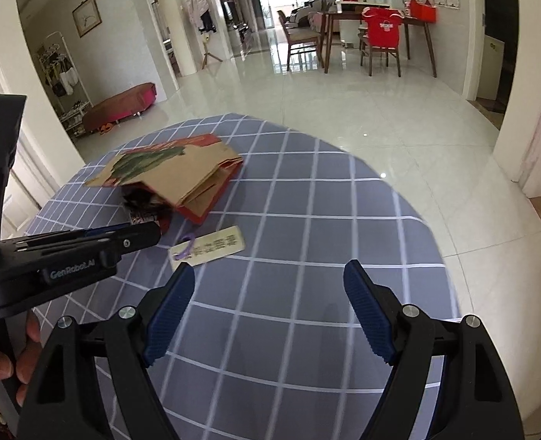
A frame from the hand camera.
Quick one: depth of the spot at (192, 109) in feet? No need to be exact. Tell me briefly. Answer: Roughly 7 ft.
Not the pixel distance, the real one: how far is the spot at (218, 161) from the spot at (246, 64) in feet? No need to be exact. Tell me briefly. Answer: Best guess: 12 ft.
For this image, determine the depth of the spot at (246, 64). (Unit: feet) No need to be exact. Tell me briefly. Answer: About 10 ft from the camera.
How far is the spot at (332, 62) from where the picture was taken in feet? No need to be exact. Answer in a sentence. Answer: I'd estimate 8 ft.
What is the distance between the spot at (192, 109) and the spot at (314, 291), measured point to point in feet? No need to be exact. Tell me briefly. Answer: About 8 ft.
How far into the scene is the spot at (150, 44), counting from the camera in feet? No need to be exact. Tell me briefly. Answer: Looks like 7 ft.
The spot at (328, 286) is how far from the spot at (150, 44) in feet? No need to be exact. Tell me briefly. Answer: Looks like 11 ft.
